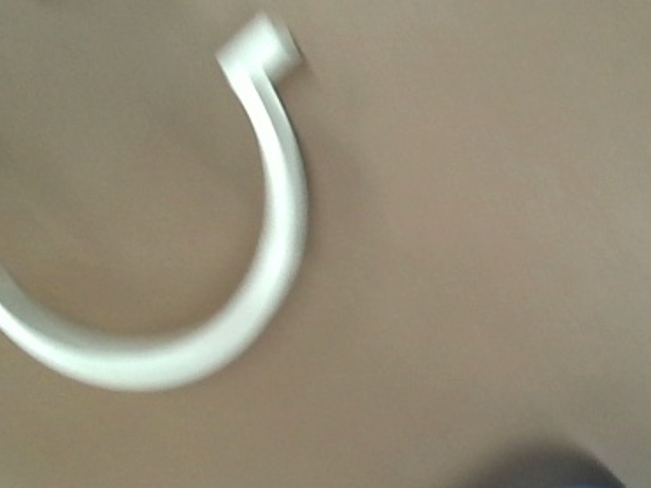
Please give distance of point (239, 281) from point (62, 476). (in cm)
About 14.8 centimeters.
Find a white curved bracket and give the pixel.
(221, 339)
